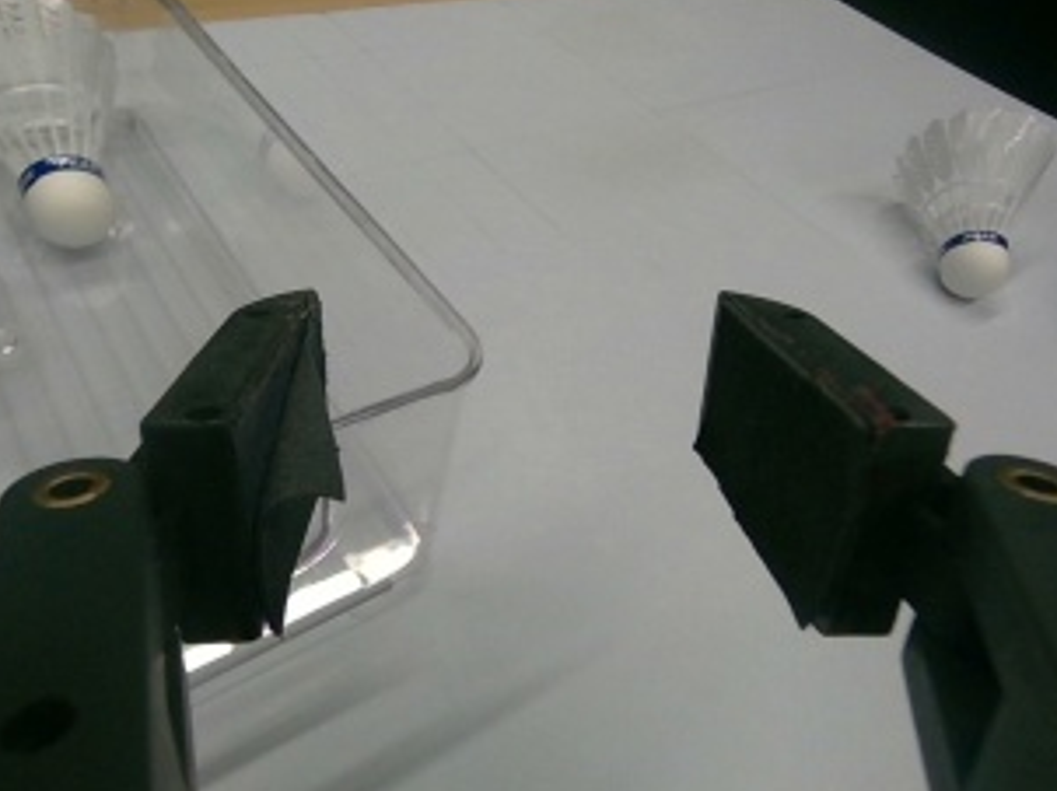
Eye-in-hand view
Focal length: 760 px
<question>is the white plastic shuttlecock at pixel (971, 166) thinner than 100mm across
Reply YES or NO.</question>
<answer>YES</answer>
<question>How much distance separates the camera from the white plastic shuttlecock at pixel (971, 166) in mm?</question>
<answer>Close to 329mm.</answer>
